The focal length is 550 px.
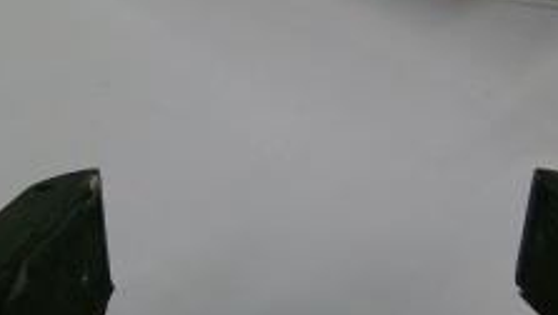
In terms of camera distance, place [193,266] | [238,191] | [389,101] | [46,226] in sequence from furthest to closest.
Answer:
1. [389,101]
2. [238,191]
3. [193,266]
4. [46,226]

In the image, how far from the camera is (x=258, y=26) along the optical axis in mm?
266

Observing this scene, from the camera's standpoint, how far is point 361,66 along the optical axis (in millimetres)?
244

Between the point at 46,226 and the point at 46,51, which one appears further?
the point at 46,51

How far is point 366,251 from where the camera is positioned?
0.585ft

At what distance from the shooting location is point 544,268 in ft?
0.306

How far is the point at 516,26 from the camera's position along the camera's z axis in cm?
26.4

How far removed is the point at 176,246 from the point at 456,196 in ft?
0.328

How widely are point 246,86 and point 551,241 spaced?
6.44 inches

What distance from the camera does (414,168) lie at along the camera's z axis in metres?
0.202

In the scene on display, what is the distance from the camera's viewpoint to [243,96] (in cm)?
23.2

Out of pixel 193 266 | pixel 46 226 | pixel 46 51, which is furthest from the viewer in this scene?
pixel 46 51

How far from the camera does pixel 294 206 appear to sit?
7.56 inches

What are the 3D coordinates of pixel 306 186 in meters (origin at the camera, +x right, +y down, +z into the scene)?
(0.010, 0.011, 0.198)

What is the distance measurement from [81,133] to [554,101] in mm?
194

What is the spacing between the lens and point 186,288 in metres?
0.170

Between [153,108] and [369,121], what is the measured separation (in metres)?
0.089

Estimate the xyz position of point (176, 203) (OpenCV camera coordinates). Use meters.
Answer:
(-0.037, 0.017, 0.194)

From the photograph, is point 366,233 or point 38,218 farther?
point 366,233

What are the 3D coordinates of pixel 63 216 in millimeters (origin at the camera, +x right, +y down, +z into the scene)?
(-33, 9, 83)

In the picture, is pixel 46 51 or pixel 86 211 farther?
pixel 46 51

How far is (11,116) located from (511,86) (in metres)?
0.211

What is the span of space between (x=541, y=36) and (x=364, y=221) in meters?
0.141
